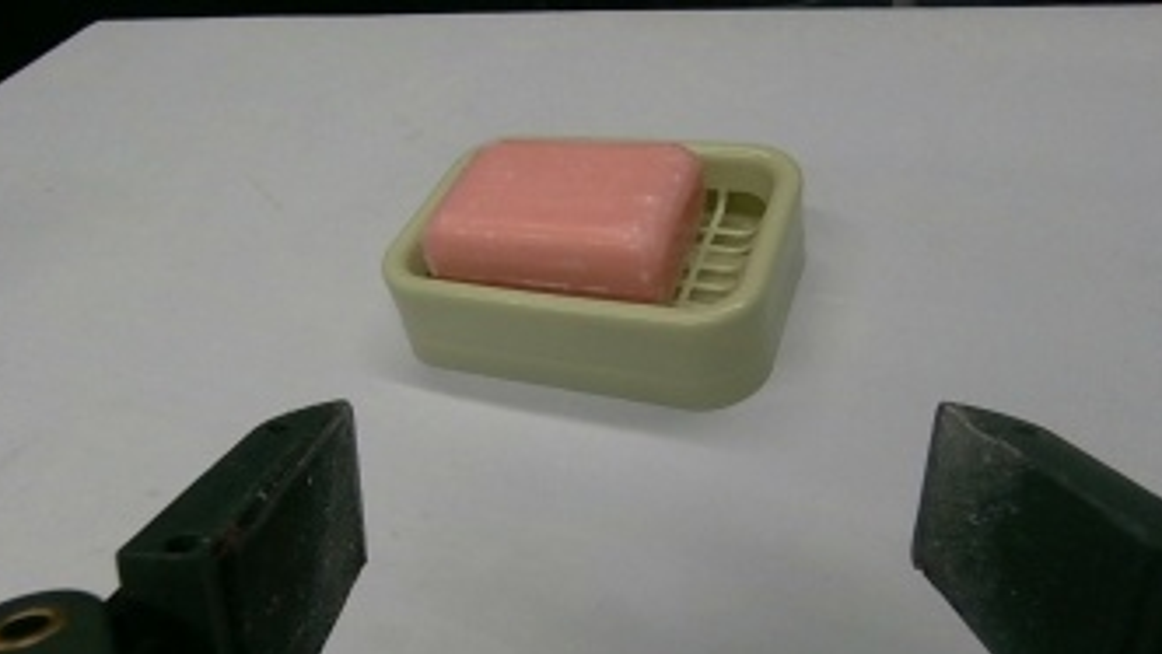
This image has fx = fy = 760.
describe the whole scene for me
A pink bar of soap sits in a pale yellowish-green dish with a slatted bottom, on a plain white surface. Two dark gripper jaws reach in from the lower left and lower right, open and not touching anything. The rest of the surface is clear, with a dark background beyond its far edge.
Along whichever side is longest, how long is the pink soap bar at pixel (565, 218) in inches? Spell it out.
Three inches
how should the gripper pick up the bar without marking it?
Close gently on its sides with light force, since soap can dent and gets slippery when wet.
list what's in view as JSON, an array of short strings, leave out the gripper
["pink bar of soap", "pale green soap dish", "white tabletop"]
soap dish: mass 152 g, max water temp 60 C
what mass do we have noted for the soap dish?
The soap dish's noted mass is 152 g.
